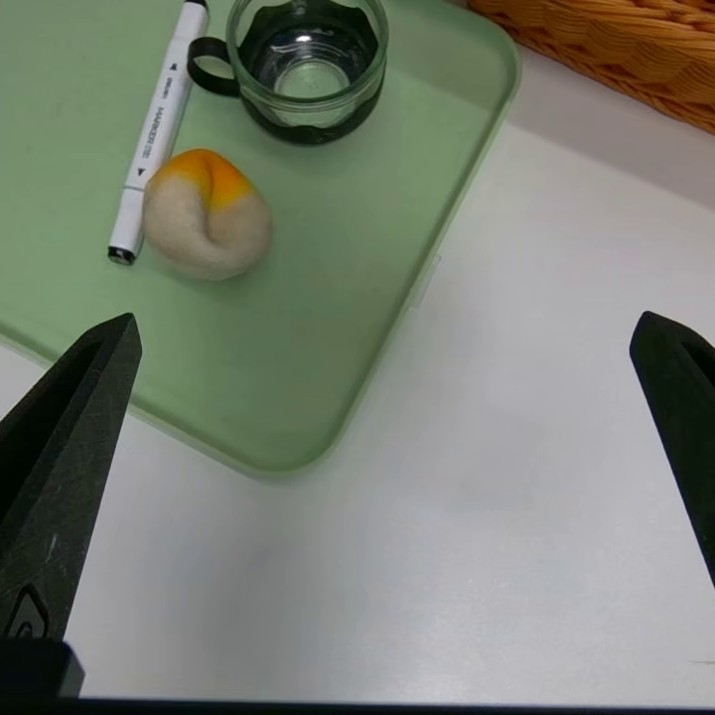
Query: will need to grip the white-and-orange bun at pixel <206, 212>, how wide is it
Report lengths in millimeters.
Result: ~60 millimeters.
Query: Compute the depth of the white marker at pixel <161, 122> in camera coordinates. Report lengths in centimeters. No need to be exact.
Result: ~34 centimeters.
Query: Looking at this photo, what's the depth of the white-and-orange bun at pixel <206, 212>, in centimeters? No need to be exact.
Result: ~30 centimeters.
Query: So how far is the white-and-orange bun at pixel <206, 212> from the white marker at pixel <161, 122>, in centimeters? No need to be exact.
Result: ~7 centimeters.
